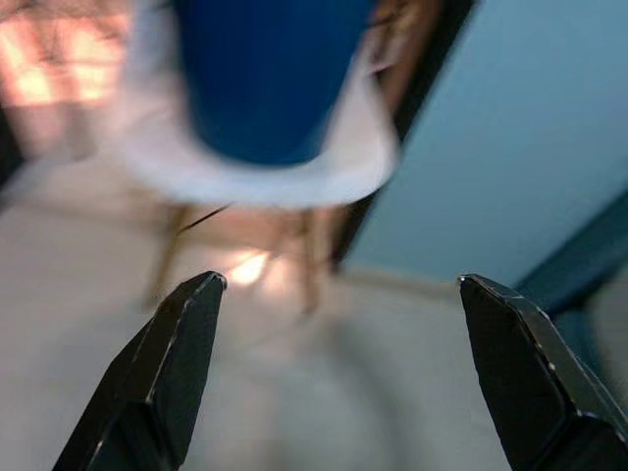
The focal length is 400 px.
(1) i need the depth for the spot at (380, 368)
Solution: 0.891 m
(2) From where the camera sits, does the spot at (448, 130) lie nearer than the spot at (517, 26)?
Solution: No
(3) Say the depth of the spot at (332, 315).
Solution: 0.959 m
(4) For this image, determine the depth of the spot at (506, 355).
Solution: 0.083 m
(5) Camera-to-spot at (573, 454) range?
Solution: 0.068 m
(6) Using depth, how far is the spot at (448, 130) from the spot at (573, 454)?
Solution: 0.660 m
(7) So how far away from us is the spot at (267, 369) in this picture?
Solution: 0.842 m
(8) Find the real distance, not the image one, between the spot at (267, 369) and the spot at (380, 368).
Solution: 0.247 m
